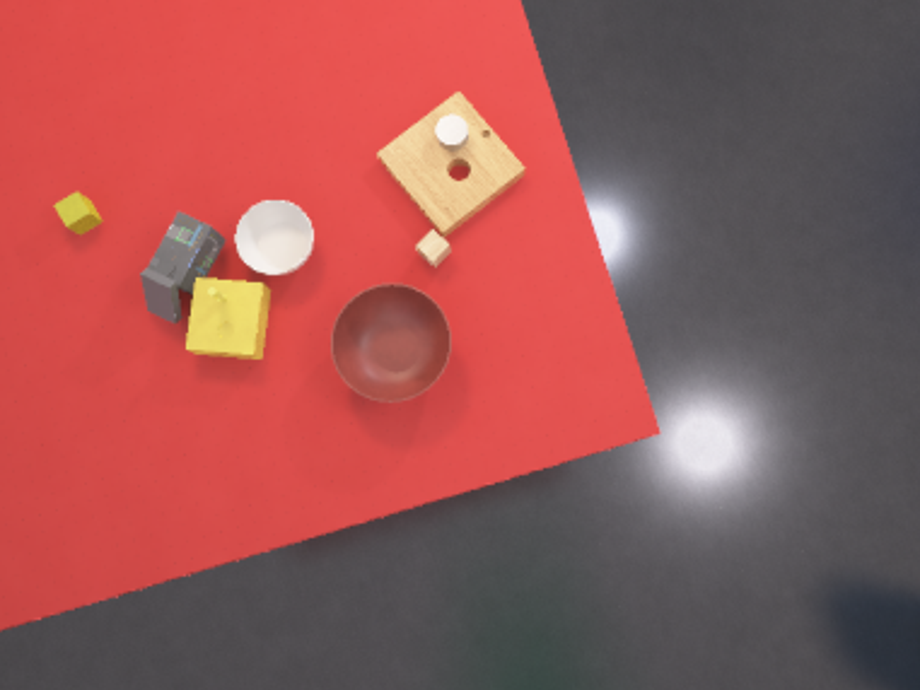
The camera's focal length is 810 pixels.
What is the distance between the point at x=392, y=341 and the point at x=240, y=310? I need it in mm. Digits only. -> 220
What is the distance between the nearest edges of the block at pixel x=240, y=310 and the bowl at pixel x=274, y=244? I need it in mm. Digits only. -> 14
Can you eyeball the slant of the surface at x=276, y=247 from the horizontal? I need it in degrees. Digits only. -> 0
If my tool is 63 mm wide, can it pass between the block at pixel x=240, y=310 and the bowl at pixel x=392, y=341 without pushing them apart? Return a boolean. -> True
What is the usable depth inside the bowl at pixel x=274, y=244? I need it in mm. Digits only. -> 43
